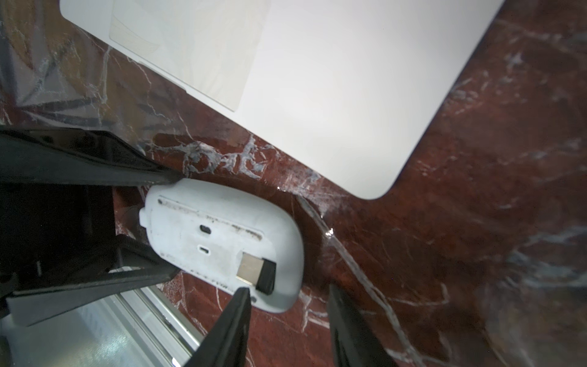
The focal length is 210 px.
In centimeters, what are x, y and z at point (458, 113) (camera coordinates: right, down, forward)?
(6.5, -2.4, 7.9)

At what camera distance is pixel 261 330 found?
0.137m

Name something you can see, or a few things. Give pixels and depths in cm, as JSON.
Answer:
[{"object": "wireless mouse receiver", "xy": [255, 270], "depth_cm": 10.0}, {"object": "white mouse", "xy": [222, 238], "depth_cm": 10.7}]

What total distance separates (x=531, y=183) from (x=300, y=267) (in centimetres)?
9.3

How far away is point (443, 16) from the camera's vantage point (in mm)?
71

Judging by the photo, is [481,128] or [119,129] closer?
[481,128]

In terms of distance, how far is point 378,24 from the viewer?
8.0 centimetres

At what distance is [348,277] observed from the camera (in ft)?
0.350

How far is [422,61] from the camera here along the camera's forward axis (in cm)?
7.5

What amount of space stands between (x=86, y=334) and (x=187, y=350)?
0.191 m

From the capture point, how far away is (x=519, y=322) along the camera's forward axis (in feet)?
0.258

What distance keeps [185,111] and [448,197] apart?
159mm

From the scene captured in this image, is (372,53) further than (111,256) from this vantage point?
No

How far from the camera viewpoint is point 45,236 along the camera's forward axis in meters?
0.124

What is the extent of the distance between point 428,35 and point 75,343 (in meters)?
0.470

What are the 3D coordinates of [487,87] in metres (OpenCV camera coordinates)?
(0.072, -0.032, 0.075)

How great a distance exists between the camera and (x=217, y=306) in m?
0.154

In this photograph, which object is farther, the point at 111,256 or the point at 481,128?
the point at 111,256
